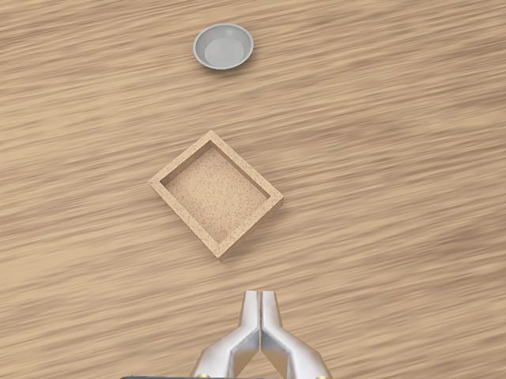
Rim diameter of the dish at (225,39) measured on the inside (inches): 2.4
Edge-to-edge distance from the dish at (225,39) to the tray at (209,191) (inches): 3.2
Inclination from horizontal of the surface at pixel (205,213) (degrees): 0
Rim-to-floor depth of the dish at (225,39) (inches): 0.4
